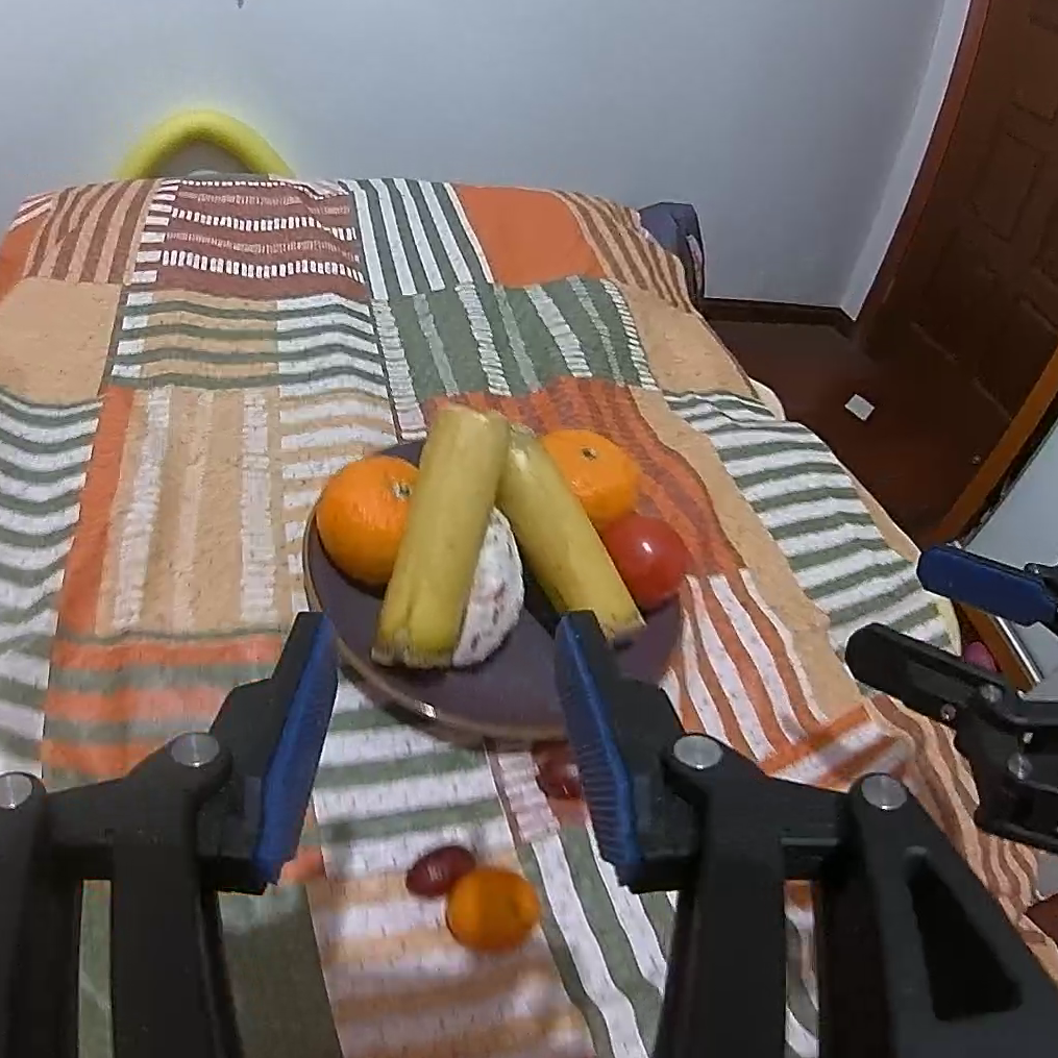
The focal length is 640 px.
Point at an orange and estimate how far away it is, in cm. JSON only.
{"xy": [364, 497], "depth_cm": 28.4}
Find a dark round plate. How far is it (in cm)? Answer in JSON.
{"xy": [509, 699], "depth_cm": 26.4}
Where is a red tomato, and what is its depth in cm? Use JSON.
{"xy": [647, 554], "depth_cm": 30.1}
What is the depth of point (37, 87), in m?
0.901
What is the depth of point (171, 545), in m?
0.302
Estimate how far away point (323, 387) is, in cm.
41.5
